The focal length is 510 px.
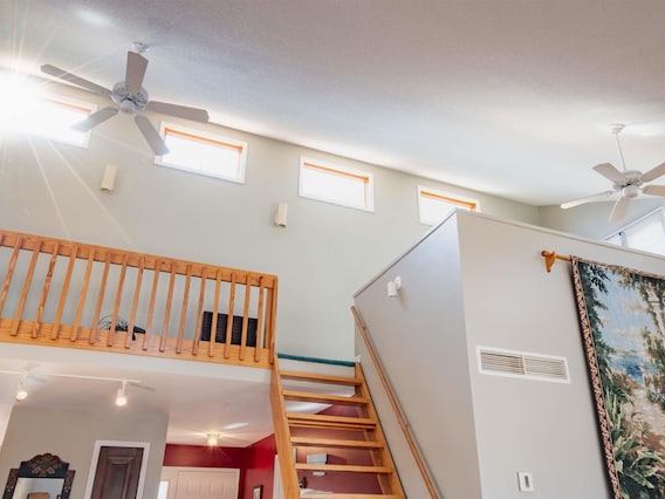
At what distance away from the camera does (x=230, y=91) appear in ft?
20.8

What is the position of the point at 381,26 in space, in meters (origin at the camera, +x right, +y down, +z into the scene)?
(0.41, -1.88, 4.30)

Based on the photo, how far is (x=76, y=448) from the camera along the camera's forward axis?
6.11m

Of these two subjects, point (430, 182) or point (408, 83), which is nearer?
point (408, 83)

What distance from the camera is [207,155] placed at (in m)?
7.43

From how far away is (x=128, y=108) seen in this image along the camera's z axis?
511 cm

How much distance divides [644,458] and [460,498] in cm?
151

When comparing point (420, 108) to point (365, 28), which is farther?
point (420, 108)

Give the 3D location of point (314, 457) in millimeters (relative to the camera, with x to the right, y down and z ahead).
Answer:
(-212, 2445, 6042)

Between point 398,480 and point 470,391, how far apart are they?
1.26m

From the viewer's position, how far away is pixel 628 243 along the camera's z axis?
24.1 ft

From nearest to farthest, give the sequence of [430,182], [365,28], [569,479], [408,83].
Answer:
[569,479], [365,28], [408,83], [430,182]

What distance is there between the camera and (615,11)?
11.4ft

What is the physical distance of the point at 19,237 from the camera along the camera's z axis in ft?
15.4

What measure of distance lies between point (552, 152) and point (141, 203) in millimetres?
5237

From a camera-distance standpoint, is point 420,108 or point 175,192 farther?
point 175,192

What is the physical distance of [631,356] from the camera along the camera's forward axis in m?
4.21

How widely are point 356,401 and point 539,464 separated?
2046mm

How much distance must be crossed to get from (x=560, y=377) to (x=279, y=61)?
398cm

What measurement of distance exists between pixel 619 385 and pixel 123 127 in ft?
21.6

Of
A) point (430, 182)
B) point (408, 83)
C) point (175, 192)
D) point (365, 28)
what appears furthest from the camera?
point (430, 182)

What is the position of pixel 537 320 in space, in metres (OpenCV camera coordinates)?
(1.65, 0.57, 4.07)

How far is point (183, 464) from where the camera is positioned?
8615 mm
